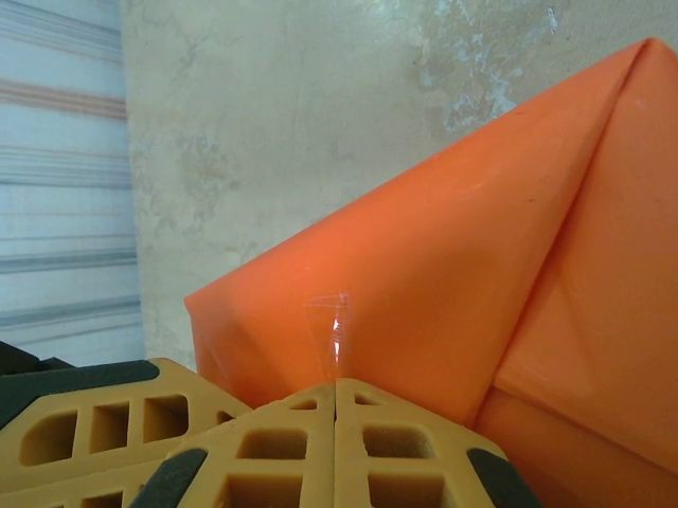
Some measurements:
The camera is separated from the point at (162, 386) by 10 cm.
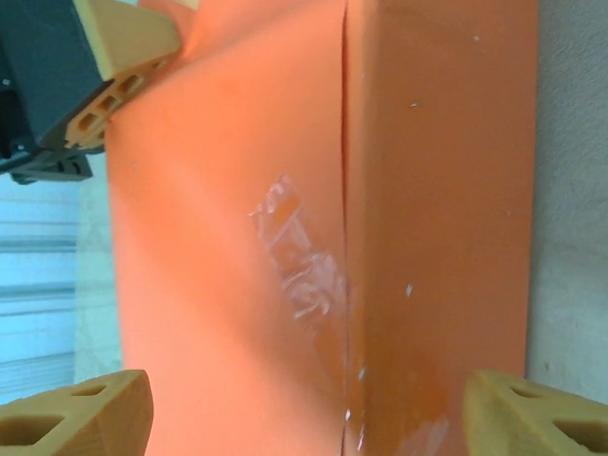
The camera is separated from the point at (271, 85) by 11 cm.
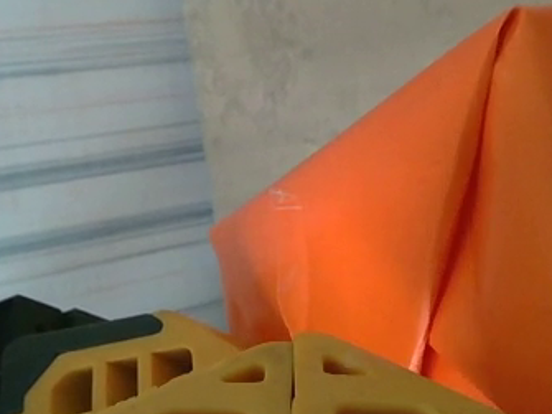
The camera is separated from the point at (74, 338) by 16 cm.
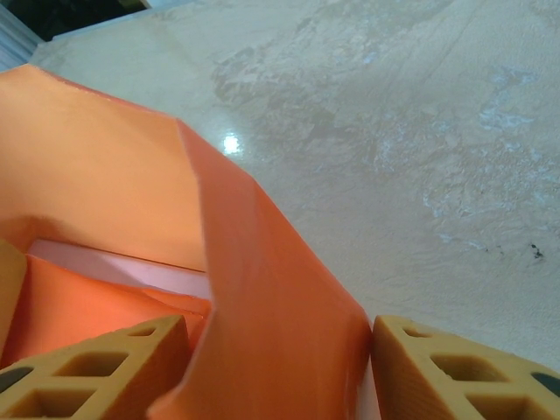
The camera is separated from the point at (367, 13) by 34 cm.
